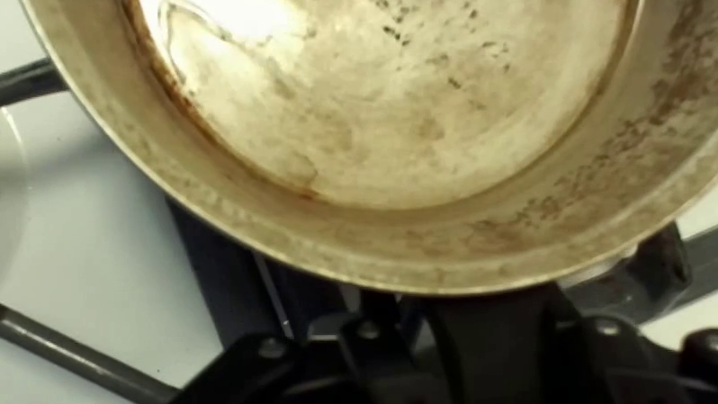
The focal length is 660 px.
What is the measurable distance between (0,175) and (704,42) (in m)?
0.202

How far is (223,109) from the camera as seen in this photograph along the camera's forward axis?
15.6 centimetres

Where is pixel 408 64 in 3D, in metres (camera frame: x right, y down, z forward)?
(0.013, -0.035, 0.169)

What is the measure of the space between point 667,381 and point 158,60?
0.398ft

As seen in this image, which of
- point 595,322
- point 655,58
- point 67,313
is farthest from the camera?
point 67,313

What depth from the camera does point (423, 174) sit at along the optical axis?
16.6cm

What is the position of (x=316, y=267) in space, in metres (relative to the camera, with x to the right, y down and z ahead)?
(-0.008, 0.012, 0.122)

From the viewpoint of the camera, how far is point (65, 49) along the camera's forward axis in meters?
0.110

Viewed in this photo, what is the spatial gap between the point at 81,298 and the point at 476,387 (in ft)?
0.477

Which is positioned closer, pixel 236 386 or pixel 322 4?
pixel 236 386

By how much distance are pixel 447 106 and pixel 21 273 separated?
0.480 ft

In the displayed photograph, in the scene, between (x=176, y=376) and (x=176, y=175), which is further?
(x=176, y=376)

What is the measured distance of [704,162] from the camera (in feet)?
0.442

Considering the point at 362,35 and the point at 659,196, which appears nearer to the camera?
the point at 659,196

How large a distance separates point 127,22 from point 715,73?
12.9 cm

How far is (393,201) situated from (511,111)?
39 mm

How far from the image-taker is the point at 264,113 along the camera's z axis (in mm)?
159

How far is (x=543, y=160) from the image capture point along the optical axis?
0.166 metres

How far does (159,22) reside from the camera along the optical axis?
15.2 cm

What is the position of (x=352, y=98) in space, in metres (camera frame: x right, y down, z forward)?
(-0.002, -0.026, 0.166)

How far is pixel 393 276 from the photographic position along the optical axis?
12.5 centimetres

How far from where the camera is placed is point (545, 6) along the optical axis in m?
0.174

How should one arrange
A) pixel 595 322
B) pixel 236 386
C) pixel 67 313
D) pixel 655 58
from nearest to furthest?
pixel 236 386, pixel 595 322, pixel 655 58, pixel 67 313
